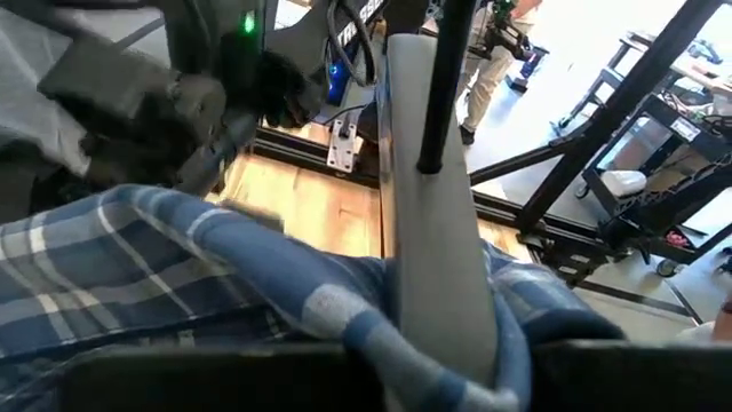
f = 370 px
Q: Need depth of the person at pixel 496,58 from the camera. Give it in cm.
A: About 196.6 cm from the camera.
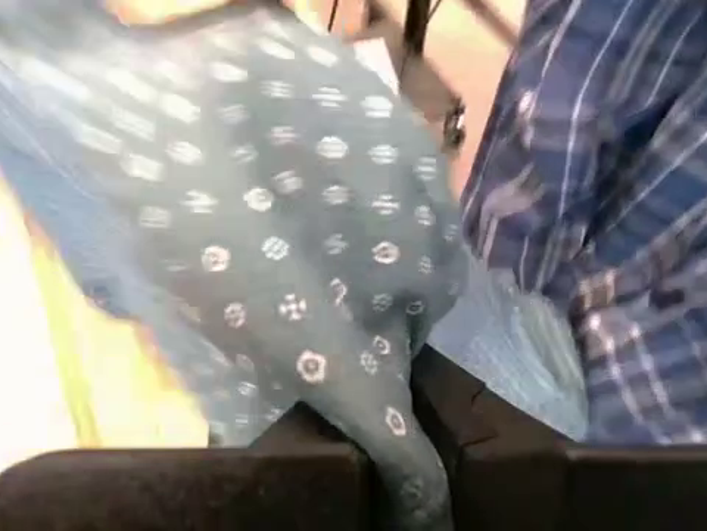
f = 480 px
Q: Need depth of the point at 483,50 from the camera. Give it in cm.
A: About 161.0 cm from the camera.
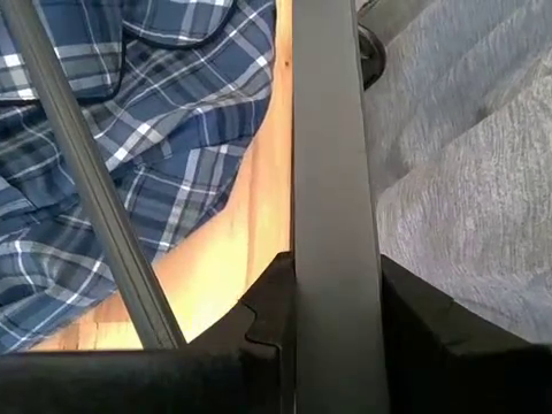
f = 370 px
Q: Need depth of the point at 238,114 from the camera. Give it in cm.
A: About 26.3 cm from the camera.
